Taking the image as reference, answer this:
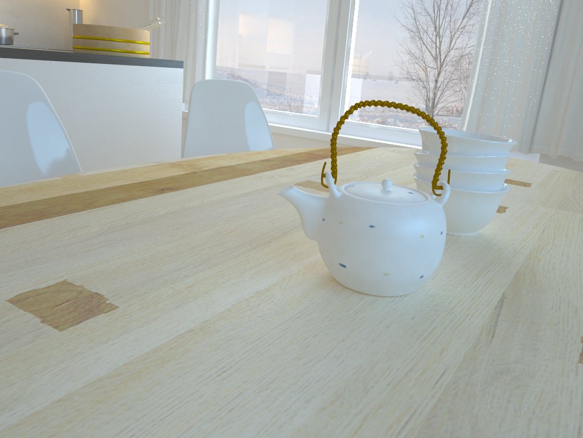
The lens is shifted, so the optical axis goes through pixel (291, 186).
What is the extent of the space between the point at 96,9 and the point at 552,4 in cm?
376

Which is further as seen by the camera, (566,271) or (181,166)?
(181,166)

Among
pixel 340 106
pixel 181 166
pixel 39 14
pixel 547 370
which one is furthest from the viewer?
pixel 39 14

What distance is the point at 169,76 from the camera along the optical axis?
2646 mm

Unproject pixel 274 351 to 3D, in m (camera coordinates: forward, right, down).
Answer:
(0.44, -0.02, 0.14)

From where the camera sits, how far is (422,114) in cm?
56

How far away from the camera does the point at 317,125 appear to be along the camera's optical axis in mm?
3565

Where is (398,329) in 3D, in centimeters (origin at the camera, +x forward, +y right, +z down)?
(49, 10, 14)

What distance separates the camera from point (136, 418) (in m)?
0.34

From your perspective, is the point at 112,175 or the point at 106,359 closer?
the point at 106,359

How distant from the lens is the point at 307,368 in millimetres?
415

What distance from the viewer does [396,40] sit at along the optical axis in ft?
10.5

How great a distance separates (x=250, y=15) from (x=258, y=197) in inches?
123

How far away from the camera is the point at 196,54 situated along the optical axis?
3.85 m

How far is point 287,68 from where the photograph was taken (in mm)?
3667

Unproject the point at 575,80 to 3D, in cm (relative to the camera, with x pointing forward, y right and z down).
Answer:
(252, 142, -53)

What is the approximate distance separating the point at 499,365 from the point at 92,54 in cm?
222

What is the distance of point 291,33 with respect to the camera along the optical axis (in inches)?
142

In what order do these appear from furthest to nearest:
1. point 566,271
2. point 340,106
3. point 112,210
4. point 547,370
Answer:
point 340,106
point 112,210
point 566,271
point 547,370

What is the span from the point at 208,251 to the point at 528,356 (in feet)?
1.25

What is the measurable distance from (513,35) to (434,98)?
0.60 meters

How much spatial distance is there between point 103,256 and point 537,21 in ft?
8.59

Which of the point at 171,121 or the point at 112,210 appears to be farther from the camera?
the point at 171,121
